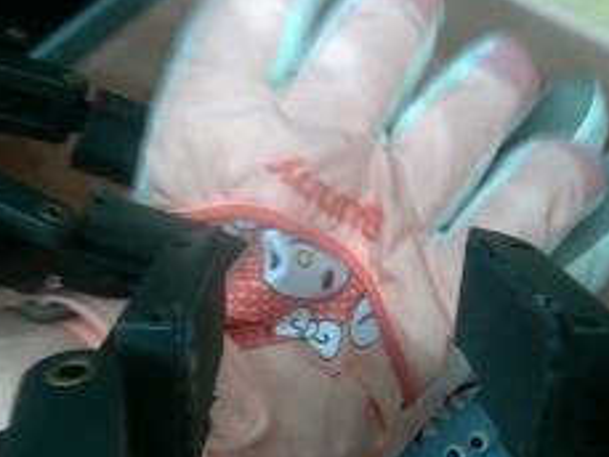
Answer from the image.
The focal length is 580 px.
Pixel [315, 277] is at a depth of 13.6 centimetres.
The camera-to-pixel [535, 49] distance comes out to 20.3 centimetres.
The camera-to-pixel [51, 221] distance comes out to 9.5 centimetres.
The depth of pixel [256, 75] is 14.8 centimetres.
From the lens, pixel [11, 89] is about 15.0 centimetres away.
